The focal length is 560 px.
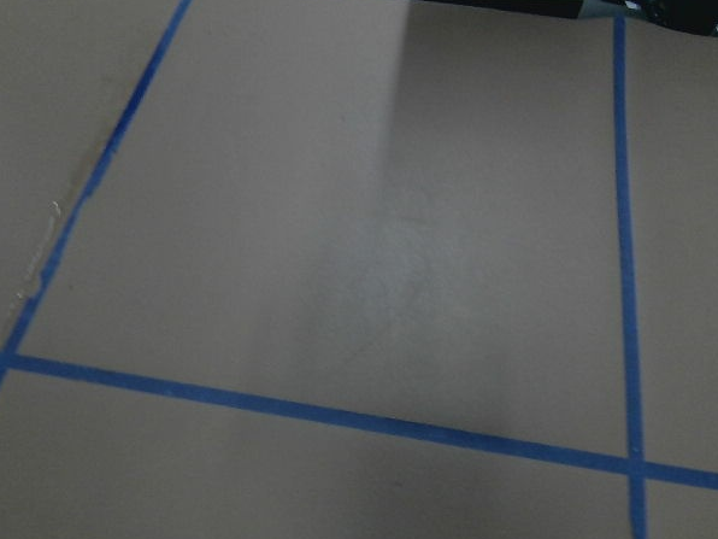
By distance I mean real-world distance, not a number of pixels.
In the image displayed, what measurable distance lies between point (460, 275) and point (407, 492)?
150 mm

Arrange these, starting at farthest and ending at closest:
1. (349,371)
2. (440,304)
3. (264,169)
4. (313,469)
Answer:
(264,169) > (440,304) > (349,371) > (313,469)

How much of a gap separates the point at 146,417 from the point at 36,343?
0.09 m

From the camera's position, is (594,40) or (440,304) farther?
(594,40)

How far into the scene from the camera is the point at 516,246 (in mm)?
406

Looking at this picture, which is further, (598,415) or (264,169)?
(264,169)

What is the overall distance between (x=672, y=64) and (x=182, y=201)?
438 mm

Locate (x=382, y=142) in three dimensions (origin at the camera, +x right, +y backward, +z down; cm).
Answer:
(1.9, -44.9, -10.2)

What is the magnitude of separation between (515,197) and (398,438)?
204 mm

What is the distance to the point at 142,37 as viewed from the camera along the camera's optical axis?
1.638ft

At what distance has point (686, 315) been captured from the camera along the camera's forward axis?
384 mm

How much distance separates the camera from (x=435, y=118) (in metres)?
0.46

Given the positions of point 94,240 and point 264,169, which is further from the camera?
point 264,169

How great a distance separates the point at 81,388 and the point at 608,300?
35.6cm

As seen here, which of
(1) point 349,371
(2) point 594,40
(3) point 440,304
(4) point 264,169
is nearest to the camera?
(1) point 349,371

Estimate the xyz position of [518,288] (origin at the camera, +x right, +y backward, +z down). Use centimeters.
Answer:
(11.2, -39.1, 1.4)

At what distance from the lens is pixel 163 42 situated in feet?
1.63

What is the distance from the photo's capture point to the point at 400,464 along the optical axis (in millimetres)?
335

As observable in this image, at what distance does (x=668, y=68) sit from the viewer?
493 mm

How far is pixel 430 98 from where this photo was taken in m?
0.47

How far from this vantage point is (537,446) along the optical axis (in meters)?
0.34

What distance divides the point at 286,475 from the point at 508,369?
15.6cm

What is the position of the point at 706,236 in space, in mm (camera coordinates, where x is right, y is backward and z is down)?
(258, -413, -24)
